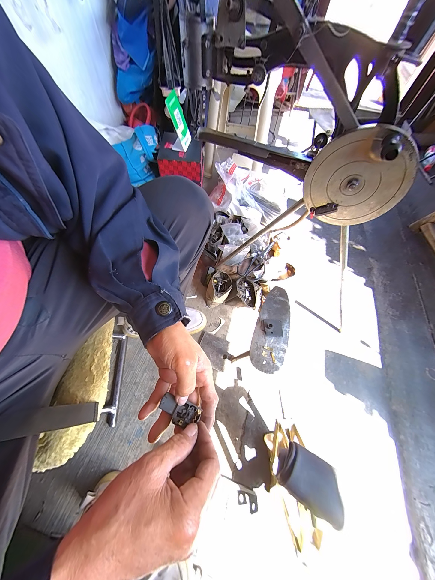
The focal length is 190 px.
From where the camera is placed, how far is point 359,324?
0.654 metres

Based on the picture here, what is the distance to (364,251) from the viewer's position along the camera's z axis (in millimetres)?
798

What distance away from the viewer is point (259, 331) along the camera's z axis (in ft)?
0.967

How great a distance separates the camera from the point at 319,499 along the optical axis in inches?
11.54

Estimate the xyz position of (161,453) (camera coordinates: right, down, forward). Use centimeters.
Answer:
(-5.3, 15.6, 18.1)

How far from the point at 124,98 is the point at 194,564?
55.88 inches

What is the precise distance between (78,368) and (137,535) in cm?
28.8

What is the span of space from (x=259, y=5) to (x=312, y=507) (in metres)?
0.788

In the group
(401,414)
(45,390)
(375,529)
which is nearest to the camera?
(45,390)

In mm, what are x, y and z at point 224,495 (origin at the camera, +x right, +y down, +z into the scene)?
(16, 485, 447)

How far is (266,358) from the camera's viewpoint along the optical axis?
278 mm

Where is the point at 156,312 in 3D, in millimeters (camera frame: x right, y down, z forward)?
(-77, 29, 239)

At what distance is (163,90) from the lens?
68.7cm

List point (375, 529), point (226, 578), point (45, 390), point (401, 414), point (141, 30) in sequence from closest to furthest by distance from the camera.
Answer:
point (45, 390)
point (226, 578)
point (375, 529)
point (401, 414)
point (141, 30)

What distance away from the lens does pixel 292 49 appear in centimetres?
26.3

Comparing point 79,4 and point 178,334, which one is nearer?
point 178,334

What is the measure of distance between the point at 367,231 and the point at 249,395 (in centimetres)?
86.3

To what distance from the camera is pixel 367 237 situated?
83.9cm

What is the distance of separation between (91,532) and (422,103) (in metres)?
1.523

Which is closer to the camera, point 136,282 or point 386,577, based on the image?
point 136,282

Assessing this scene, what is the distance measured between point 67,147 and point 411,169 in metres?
0.460

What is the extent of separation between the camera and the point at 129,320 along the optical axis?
528 mm

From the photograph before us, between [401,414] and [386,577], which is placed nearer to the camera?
[386,577]
